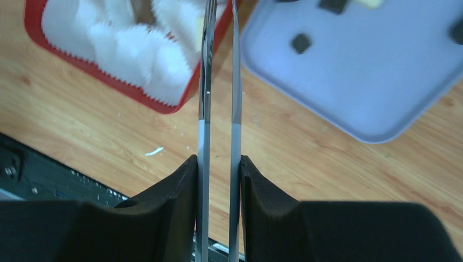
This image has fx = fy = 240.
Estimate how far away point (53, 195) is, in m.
0.416
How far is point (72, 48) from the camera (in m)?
0.269
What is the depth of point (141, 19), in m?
0.262
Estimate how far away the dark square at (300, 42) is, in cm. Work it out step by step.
Real span ≈ 1.9 cm
Edges: (294, 49), (307, 36)
Apparent span = √((307 − 294)² + (49 − 36)²) = 18 px
Distance = focal length × real span ÷ apparent span = 240 × 1.9 ÷ 18 = 25.3 cm
